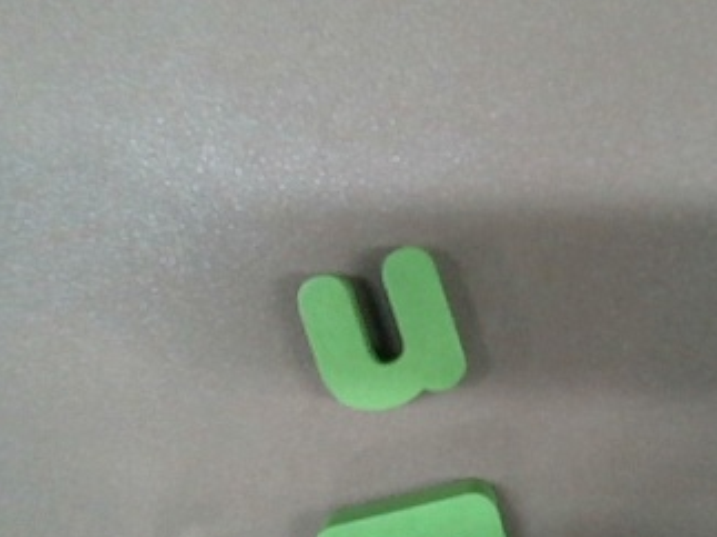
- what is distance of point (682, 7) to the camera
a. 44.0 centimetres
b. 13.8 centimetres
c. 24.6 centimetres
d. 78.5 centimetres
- b
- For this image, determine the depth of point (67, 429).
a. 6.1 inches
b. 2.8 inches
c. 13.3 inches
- a
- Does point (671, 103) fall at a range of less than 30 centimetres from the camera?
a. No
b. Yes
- b
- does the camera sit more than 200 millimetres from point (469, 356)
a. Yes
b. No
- b
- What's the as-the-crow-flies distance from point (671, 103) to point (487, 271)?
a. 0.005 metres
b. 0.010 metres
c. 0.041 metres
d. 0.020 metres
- c
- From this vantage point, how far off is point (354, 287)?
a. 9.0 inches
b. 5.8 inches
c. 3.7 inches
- b
